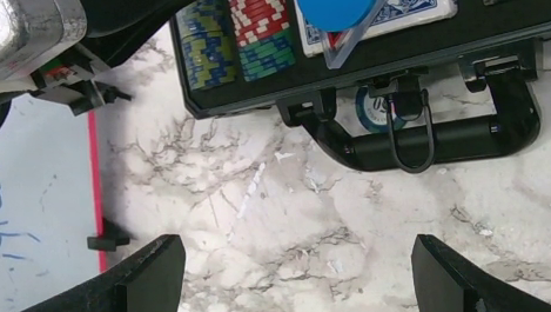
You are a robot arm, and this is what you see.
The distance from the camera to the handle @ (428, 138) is 28.9 cm.
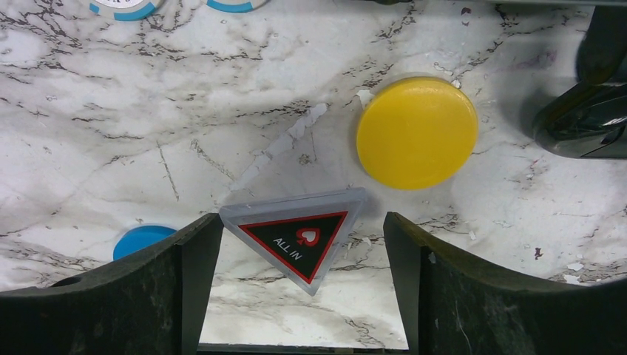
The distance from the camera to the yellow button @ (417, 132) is 13.3 cm.
